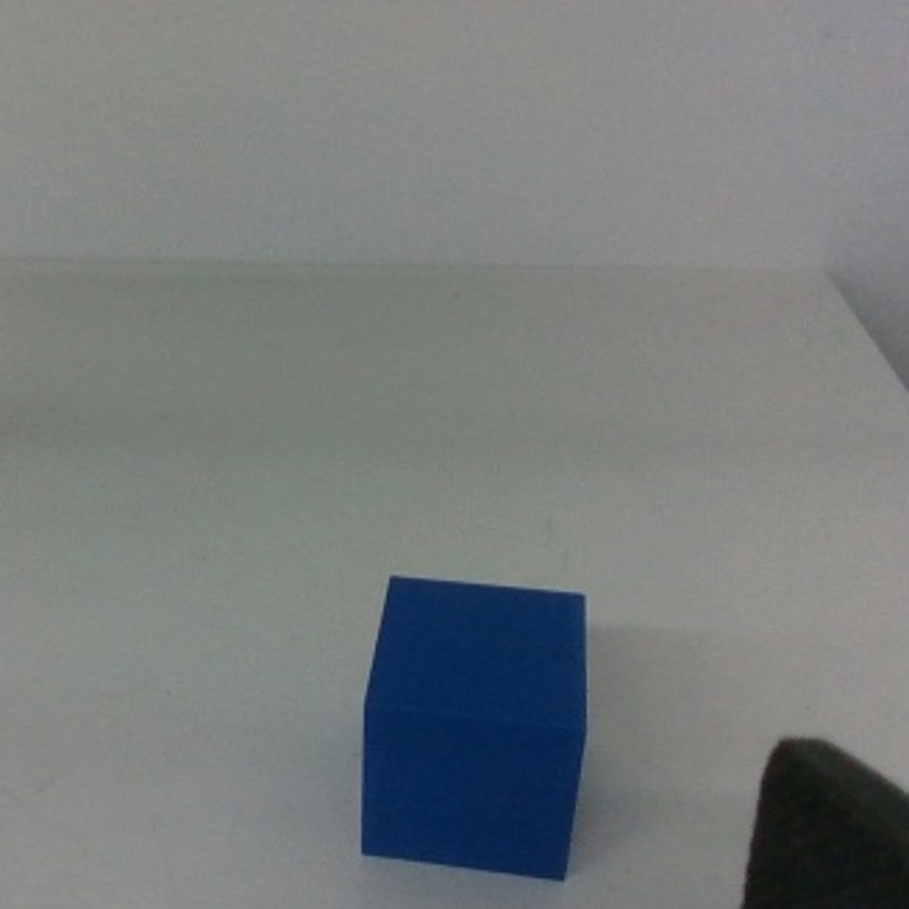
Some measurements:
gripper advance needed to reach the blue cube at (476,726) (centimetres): 14.4
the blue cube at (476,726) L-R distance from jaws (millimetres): right: 32
